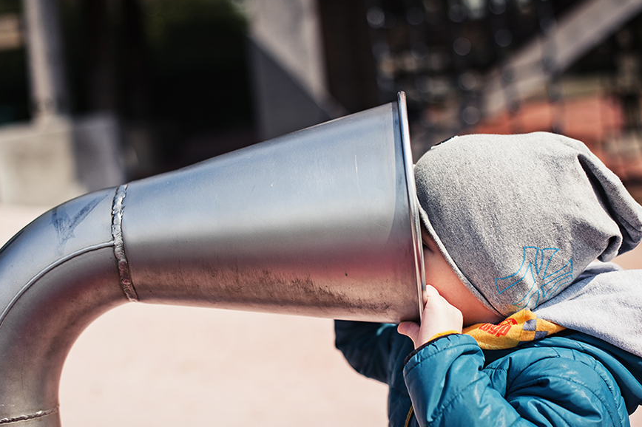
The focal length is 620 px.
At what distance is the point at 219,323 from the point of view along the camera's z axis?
3.49 m

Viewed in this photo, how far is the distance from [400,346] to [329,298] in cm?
45

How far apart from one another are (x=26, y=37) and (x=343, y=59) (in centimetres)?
353

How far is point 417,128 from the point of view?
680 cm

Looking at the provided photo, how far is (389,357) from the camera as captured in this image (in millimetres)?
1440

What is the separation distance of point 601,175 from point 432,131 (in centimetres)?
457

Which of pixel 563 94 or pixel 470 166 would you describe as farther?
pixel 563 94

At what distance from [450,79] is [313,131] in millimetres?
7836

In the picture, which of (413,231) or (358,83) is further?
(358,83)

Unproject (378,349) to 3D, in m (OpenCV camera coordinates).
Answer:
(0.14, 0.33, 1.49)

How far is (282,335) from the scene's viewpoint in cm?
332

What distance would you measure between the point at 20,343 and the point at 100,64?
31.5 ft

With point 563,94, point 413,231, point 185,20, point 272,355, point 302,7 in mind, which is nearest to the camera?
point 413,231

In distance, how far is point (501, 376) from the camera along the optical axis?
1.10 metres

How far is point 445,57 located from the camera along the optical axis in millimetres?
9196

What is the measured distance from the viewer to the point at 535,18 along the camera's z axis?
738 cm

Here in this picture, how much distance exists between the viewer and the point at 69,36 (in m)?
17.5

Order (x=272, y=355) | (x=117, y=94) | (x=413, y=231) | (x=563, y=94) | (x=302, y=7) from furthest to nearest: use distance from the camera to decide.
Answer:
(x=563, y=94) → (x=117, y=94) → (x=302, y=7) → (x=272, y=355) → (x=413, y=231)

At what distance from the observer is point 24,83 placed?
16.9 m

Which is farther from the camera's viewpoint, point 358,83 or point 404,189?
point 358,83

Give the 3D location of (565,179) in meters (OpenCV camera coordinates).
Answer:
(0.42, -0.06, 1.05)

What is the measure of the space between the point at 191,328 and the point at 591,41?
178 inches

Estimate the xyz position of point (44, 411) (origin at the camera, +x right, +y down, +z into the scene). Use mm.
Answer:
(-502, 360, 1118)
